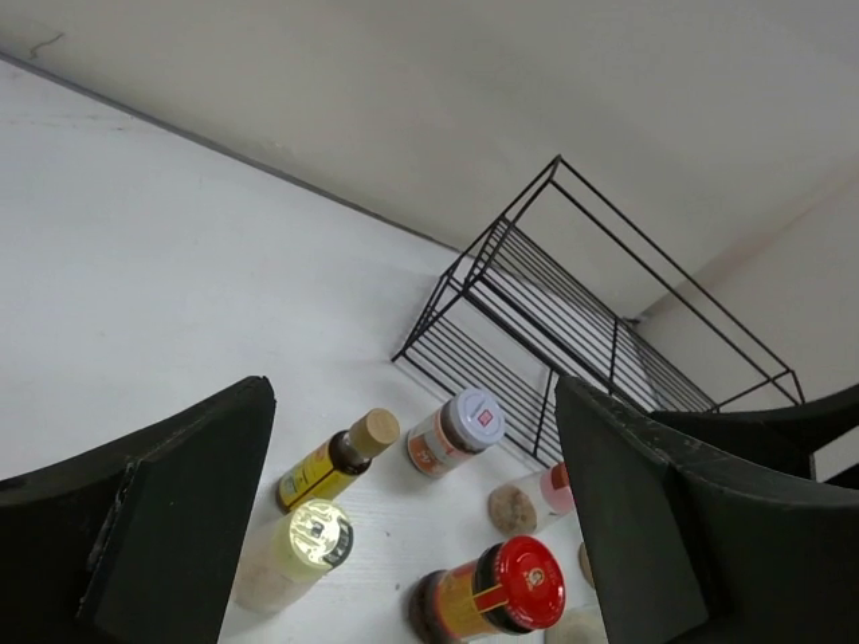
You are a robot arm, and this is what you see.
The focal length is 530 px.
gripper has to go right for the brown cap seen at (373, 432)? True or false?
false
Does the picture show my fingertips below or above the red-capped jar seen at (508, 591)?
above
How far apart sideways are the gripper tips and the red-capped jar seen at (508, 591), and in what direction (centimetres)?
right by 6.1 cm
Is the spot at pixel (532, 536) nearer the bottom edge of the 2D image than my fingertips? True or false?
true
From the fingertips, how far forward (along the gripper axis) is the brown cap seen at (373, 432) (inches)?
approx. 3.6 in
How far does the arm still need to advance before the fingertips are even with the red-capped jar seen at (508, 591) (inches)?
approx. 0.4 in
